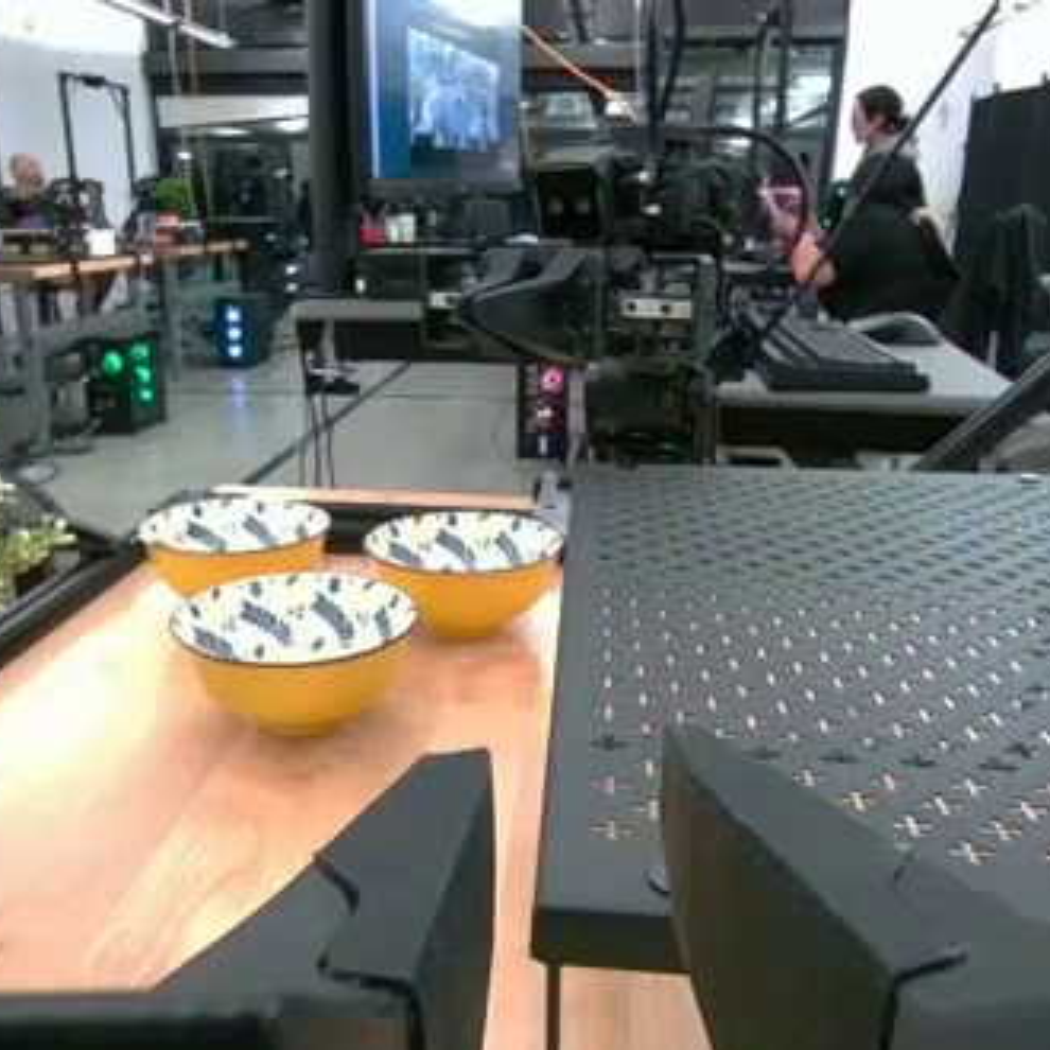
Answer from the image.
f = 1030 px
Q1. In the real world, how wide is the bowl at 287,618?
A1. The width of the bowl at 287,618 is 9.8 cm.

